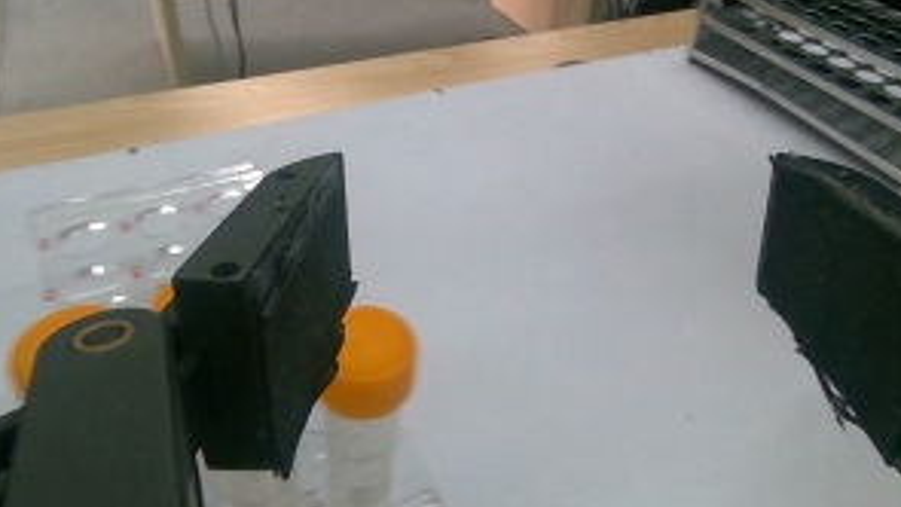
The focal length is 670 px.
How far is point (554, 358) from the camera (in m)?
0.288
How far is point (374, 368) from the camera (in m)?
0.128
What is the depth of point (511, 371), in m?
0.280
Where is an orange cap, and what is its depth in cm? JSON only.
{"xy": [368, 389], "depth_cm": 12.7}
